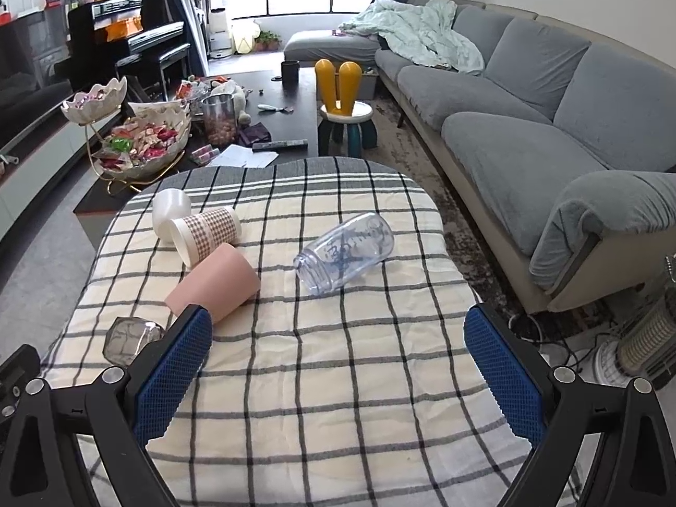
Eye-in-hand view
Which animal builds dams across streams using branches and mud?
The beaver.
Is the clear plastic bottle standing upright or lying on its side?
The clear bottle is lying on its side.
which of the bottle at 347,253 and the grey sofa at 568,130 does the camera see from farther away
The grey sofa.
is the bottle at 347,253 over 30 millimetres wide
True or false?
True.
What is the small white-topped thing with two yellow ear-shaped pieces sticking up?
It looks like a small child's stool or chair with a backrest shaped like bunny ears.
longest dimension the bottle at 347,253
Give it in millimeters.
133 millimetres.
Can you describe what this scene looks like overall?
This is a living room seen from above a surface covered with a checked cloth, with several cups and a clear container lying on it. Behind it is a dark table holding sweets and other odds and ends, and a long sofa runs along the right side. Two dark gripper fingers with blue pads reach in from the bottom corners.
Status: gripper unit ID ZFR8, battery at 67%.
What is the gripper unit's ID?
The gripper unit's ID is ZFR8.
